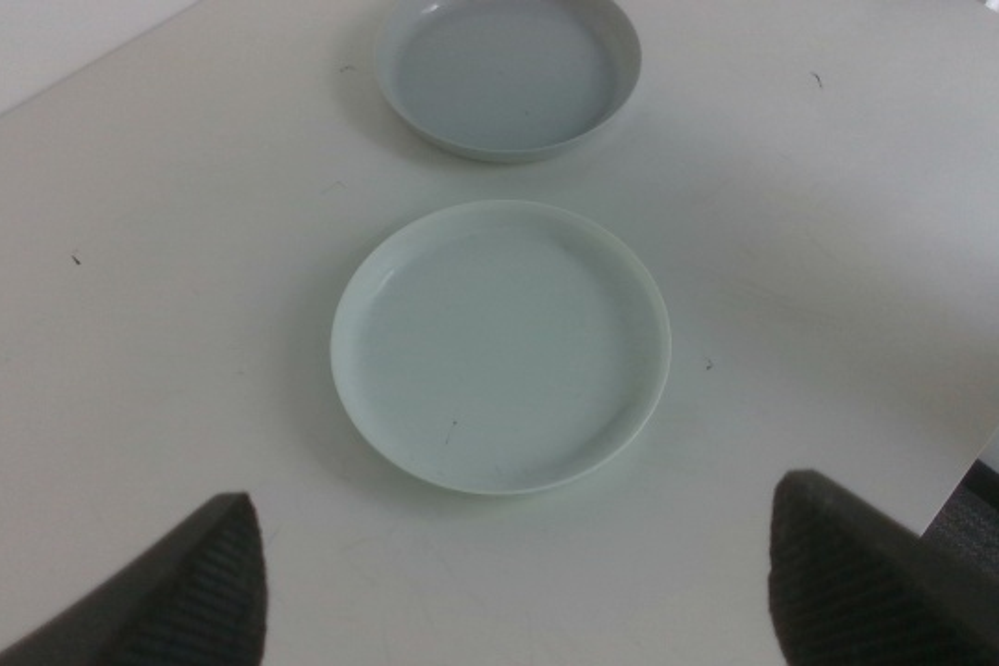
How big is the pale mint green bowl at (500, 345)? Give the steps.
Real span ≈ 19.3 cm
Edge pixels: (330, 347), (670, 347)
Span in the image = 670 - 330 = 340 px
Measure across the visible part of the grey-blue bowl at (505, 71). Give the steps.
Real span ≈ 18.8 cm
Edge pixels: (378, 81), (637, 81)
Span in the image = 637 - 378 = 259 px
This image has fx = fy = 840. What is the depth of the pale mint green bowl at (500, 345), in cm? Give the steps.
Depth = focal length * real span / span in the image = 840 * 19.3 / 340 = 47.7 cm
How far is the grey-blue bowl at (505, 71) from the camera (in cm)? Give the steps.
Depth = focal length * real span / span in the image = 840 * 18.8 / 259 = 61.0 cm
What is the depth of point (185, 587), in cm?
9.4
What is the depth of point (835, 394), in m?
0.469
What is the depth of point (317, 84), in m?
0.627
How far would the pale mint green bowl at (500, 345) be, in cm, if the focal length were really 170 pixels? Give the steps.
Depth = focal length * real span / span in the image = 170 * 19.3 / 340 = 9.7 cm
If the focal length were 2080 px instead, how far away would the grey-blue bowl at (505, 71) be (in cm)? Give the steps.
Depth = focal length * real span / span in the image = 2080 * 18.8 / 259 = 151.0 cm
